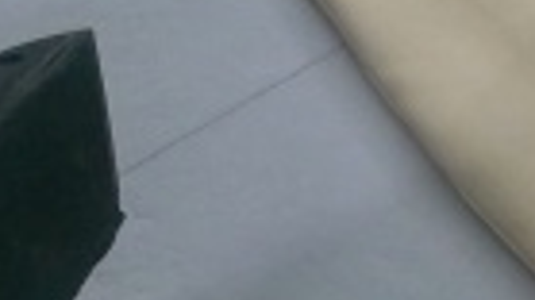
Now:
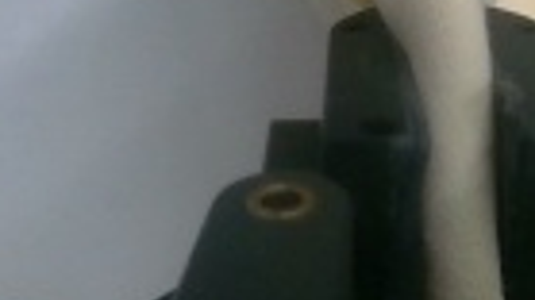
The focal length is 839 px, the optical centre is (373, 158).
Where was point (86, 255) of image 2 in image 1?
out of view
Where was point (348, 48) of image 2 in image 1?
on the gripper
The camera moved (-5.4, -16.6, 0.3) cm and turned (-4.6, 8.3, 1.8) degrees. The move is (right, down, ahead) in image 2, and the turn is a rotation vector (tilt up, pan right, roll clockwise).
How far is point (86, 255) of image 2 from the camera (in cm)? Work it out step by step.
Same point in image 1: out of view, so can't triangulate
Estimated depth: about 18.6 cm
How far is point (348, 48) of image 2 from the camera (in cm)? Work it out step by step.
Same point in image 1: it moves with the camera, so can't triangulate
Estimated depth: about 10.7 cm
